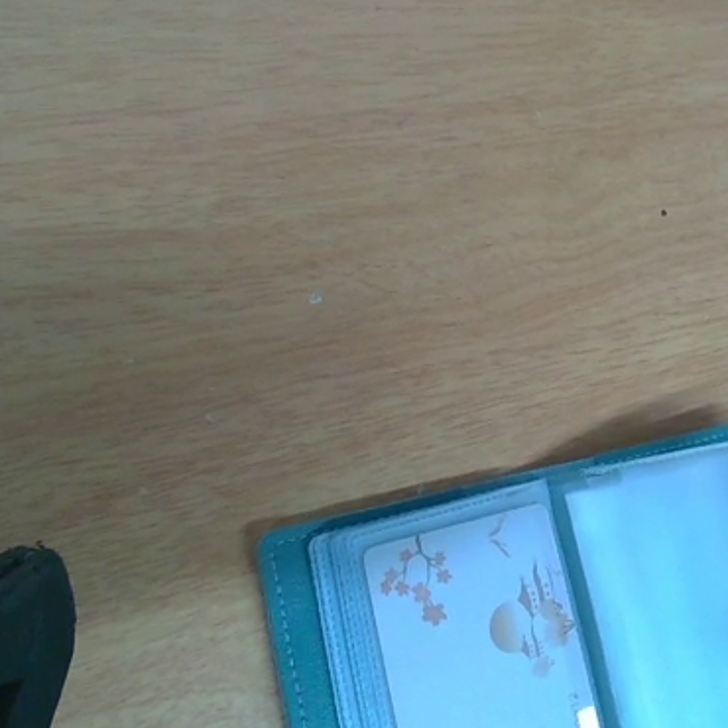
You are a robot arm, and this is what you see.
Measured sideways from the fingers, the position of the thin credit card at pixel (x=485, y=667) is 14 mm right.
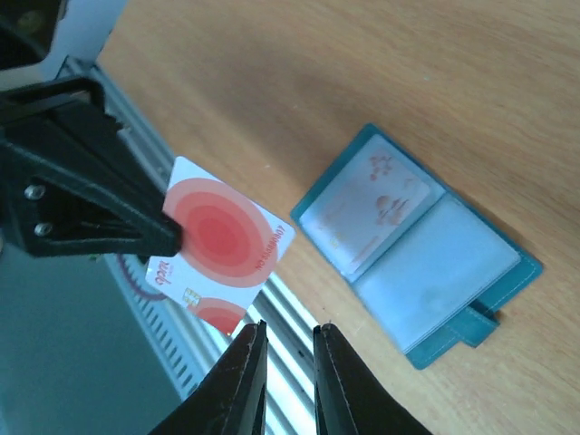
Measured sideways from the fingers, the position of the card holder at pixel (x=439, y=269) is 96 mm right.
